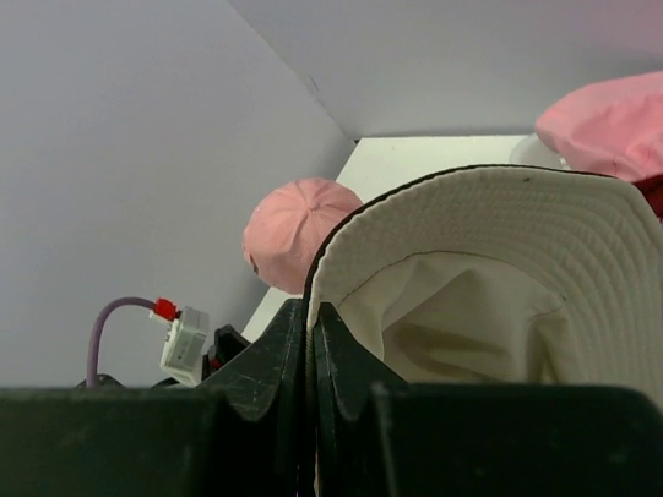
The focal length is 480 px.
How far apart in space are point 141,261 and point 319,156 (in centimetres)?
43.3

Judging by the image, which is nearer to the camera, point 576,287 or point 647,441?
point 647,441

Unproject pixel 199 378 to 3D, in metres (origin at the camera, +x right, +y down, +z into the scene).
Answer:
(-0.114, 0.112, 0.409)

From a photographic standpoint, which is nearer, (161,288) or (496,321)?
(496,321)

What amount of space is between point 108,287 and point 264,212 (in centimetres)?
33.7

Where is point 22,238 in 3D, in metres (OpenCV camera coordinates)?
(-0.463, -0.015, 0.697)

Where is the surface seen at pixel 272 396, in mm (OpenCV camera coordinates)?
(-9, 23, 74)

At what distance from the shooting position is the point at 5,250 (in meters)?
0.69

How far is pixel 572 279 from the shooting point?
182 mm

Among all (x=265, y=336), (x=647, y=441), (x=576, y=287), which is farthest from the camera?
(x=576, y=287)

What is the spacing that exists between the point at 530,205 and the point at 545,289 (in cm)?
3.9

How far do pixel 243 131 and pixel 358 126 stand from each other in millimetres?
254

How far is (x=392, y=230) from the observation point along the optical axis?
0.15 metres

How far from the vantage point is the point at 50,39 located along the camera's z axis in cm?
67.9

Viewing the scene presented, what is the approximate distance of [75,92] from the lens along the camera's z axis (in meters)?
0.71

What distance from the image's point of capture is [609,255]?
0.17 m

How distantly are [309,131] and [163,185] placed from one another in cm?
33.6

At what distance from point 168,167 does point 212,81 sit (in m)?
0.18

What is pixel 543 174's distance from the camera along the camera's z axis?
0.525 ft

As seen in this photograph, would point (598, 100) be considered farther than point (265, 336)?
Yes

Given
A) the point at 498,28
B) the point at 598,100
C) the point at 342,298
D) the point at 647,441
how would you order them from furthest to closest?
the point at 498,28
the point at 598,100
the point at 342,298
the point at 647,441

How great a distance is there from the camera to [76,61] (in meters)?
0.70

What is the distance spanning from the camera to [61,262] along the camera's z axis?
2.425 ft
